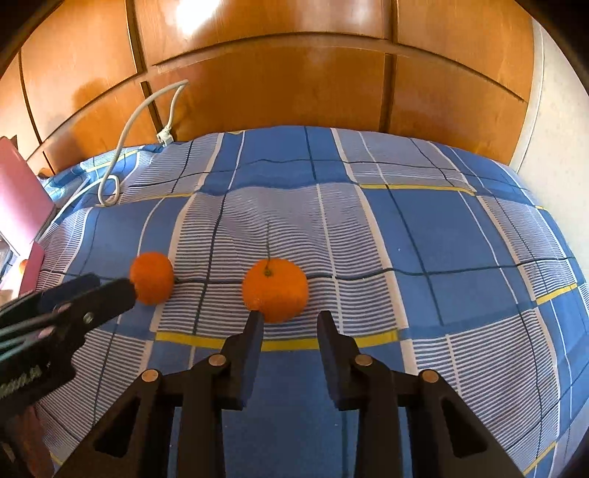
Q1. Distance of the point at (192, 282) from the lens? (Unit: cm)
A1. 15.7 cm

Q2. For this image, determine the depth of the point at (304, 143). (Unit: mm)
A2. 267 mm

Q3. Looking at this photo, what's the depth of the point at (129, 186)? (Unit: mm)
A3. 247 mm

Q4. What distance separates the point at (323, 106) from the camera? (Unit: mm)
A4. 292 mm

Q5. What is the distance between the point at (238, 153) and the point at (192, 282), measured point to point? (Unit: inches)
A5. 7.5 in

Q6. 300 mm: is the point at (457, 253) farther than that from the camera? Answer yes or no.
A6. no

